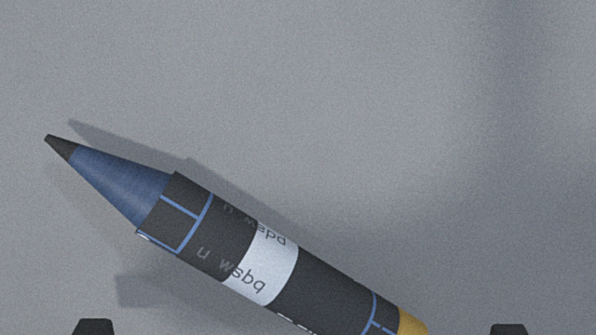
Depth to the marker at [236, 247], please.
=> 0.128 m
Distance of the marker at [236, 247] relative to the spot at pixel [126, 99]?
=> 0.045 m
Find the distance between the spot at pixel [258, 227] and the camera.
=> 0.134 m
